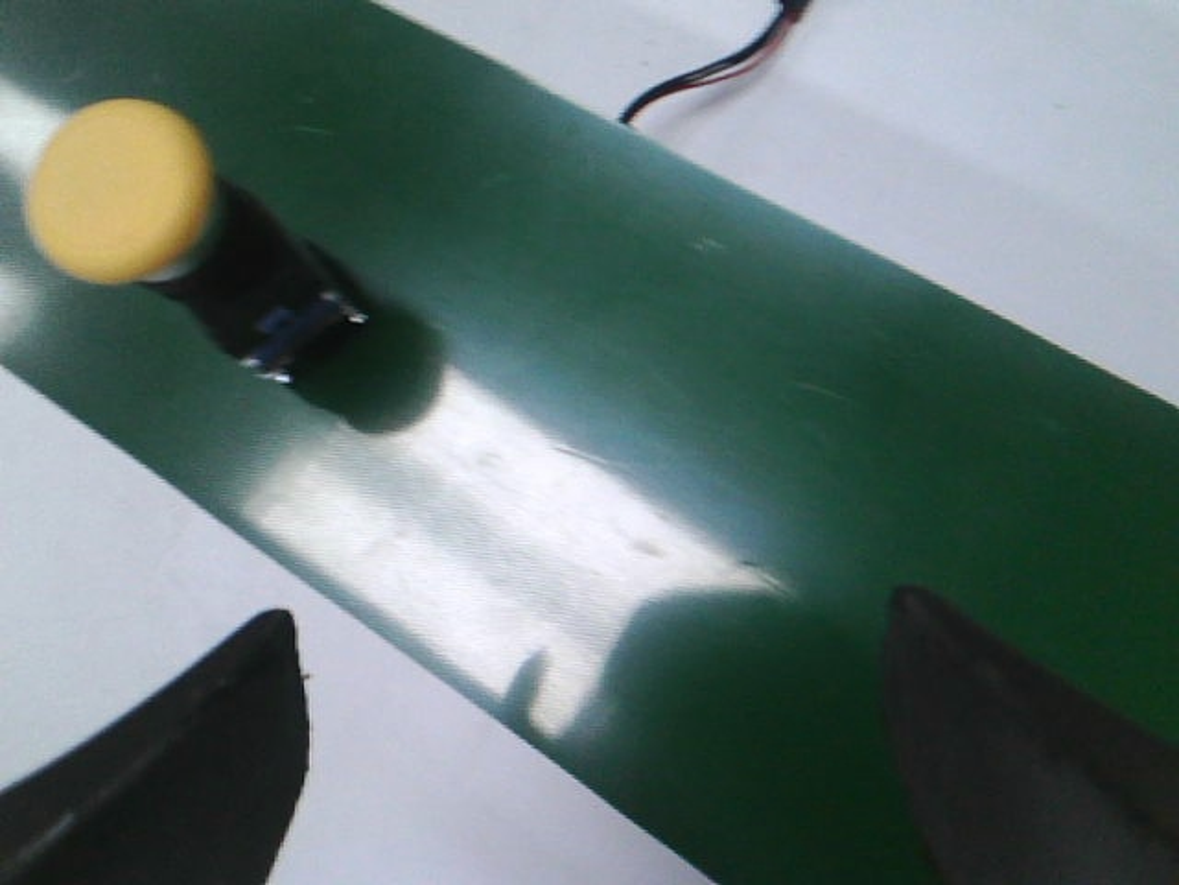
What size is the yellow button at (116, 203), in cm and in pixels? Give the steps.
Actual span ~ 3.2 cm
Endpoints: (80, 276), (164, 108)
Span in the image = sqrt((164 - 80)**2 + (276 - 108)**2) = 188 px
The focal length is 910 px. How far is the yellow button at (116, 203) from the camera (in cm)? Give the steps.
Depth = focal length * actual span / span in the image = 910 * 3.2 / 188 = 15.5 cm
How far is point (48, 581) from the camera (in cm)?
31.6
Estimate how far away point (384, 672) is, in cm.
29.4
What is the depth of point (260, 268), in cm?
18.7
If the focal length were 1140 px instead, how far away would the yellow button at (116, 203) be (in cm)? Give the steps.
Depth = focal length * actual span / span in the image = 1140 * 3.2 / 188 = 19.4 cm
